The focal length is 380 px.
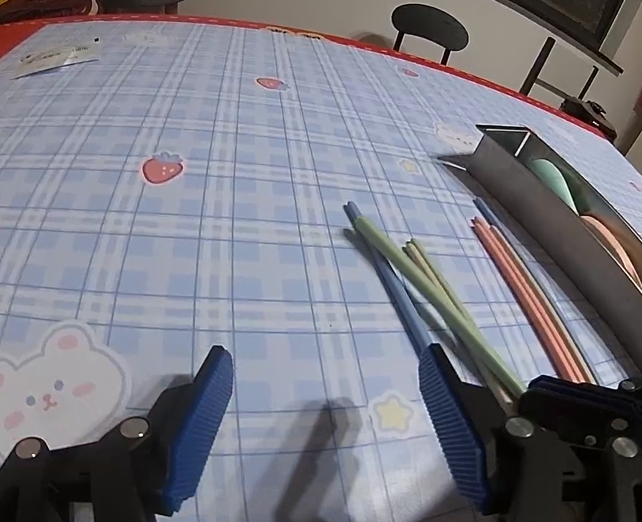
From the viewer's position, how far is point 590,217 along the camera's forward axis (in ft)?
0.900

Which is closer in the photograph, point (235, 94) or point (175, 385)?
point (175, 385)

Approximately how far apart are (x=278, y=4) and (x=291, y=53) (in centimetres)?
85.2

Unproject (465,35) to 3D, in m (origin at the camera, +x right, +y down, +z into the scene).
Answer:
(0.438, -0.684, 0.958)

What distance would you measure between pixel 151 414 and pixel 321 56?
1.394ft

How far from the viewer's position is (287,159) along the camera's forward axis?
0.241 metres

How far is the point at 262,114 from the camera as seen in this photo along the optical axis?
0.897ft

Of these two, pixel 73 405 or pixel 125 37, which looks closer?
pixel 73 405

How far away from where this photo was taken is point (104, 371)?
0.124 m

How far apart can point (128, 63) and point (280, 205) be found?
0.234 meters

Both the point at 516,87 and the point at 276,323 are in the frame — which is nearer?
the point at 276,323

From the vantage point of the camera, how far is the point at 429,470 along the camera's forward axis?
5.13 inches

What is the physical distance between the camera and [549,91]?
137.1 cm

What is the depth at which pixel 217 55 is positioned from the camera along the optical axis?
1.120 feet

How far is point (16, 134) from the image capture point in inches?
7.61

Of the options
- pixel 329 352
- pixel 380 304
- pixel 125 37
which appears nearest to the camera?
pixel 329 352

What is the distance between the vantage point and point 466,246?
9.04 inches

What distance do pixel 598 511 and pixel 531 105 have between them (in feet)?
2.258

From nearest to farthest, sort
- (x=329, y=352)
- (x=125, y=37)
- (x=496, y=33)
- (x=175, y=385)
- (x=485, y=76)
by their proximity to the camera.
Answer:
(x=175, y=385) < (x=329, y=352) < (x=125, y=37) < (x=496, y=33) < (x=485, y=76)

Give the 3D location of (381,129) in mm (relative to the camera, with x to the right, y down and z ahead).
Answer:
(51, -112, 308)

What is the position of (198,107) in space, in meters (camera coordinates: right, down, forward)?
(-0.092, -0.114, 0.259)

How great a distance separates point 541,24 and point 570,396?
161.6 cm

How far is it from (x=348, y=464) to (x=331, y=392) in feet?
0.098
